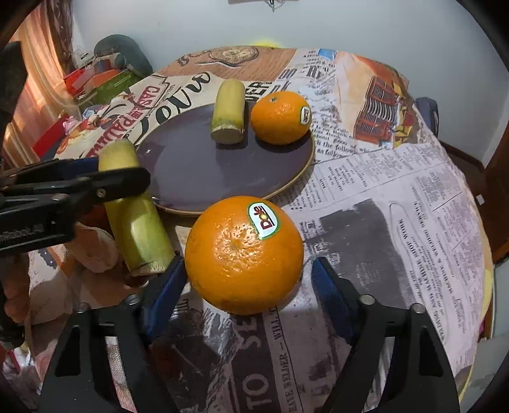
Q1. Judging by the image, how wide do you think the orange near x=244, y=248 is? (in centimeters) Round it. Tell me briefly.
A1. About 6 cm, judging by the image.

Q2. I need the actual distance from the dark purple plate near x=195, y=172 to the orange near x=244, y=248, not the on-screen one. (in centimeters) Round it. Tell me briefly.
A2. 12 cm or so.

